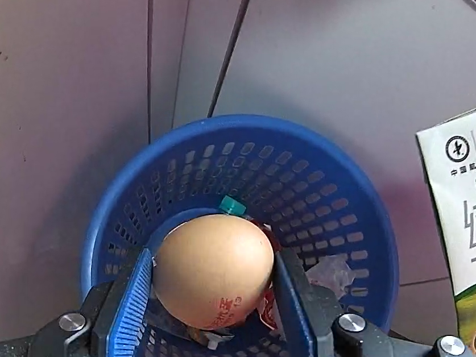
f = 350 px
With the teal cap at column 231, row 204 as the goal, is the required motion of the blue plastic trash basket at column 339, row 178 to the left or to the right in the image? left
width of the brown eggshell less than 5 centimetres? yes
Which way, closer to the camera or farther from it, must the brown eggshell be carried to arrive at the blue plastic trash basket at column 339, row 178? farther
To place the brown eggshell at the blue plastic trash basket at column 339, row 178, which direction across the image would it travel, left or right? right
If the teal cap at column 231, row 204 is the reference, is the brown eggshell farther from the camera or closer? closer
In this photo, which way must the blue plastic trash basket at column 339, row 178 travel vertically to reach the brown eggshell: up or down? down
